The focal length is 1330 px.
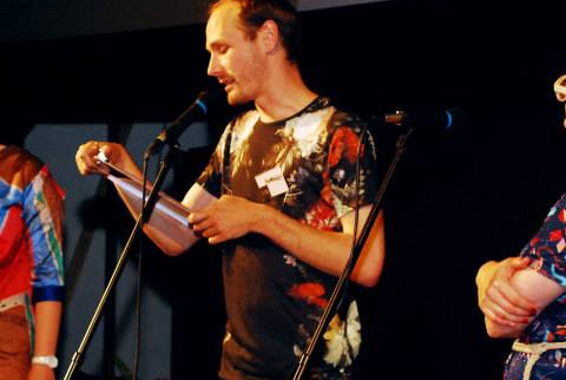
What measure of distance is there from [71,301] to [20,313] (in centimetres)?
190

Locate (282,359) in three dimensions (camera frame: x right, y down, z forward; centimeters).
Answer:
(0, 34, 267)

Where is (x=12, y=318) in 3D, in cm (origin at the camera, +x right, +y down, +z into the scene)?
(-67, 32, 330)

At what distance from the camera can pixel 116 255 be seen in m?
5.23

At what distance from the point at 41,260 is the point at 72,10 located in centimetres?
145

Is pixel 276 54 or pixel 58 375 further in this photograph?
pixel 58 375

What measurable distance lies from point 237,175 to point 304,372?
571mm

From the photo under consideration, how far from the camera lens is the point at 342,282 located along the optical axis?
249 cm

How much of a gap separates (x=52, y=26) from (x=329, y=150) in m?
2.11

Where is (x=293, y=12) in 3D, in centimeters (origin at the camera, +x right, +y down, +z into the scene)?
(2, -38, 290)

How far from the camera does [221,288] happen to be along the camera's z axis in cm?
461

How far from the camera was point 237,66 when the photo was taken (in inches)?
111

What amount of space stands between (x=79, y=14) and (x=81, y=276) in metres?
1.15

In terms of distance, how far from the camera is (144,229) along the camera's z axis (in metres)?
2.92

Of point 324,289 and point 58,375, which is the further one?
point 58,375

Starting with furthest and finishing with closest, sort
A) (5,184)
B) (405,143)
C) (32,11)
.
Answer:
(32,11)
(5,184)
(405,143)

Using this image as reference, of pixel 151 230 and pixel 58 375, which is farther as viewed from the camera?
pixel 58 375

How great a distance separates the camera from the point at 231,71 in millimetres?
2831

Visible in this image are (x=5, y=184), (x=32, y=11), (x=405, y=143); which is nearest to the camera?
(x=405, y=143)

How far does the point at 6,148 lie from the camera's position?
3.41m

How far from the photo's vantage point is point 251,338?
2714 mm

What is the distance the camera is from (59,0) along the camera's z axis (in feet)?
15.1

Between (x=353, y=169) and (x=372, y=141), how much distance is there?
0.30ft
